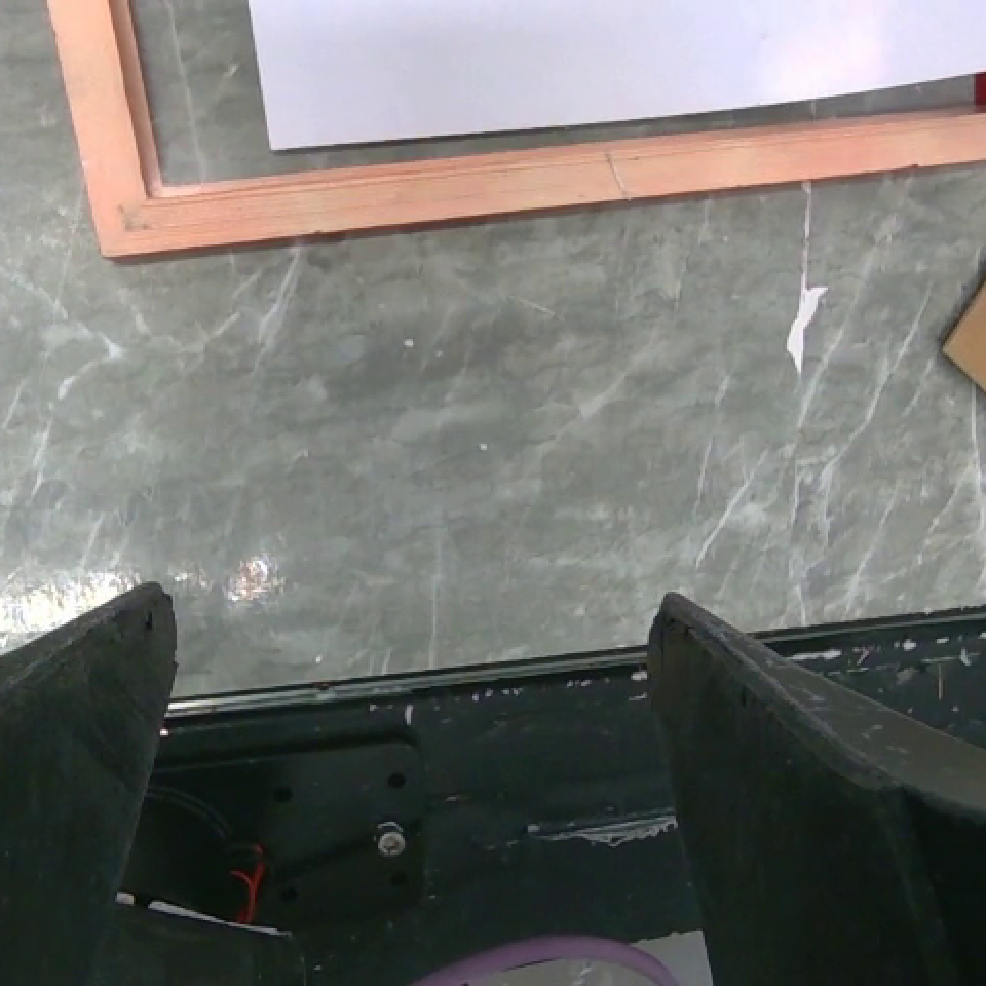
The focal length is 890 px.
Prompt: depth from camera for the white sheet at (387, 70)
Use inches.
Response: ~10.9 in

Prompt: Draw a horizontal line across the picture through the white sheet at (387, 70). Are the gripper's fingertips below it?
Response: yes

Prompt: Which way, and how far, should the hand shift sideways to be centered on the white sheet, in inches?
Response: left by 0.6 in

